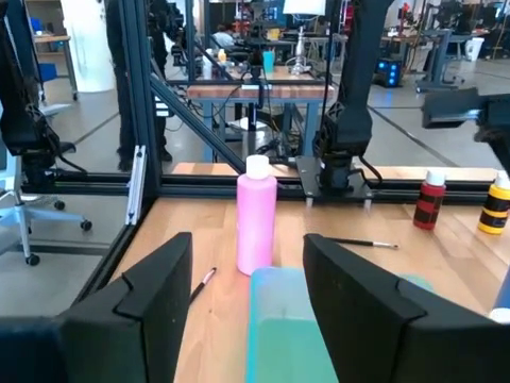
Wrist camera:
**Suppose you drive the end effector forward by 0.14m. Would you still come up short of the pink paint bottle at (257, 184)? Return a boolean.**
True

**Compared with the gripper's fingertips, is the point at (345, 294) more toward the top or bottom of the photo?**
Bottom

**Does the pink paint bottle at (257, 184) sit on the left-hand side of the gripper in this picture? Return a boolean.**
False

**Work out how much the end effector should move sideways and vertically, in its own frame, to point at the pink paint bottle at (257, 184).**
0.035m to the right and 0.087m down

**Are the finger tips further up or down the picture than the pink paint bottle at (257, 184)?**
Down

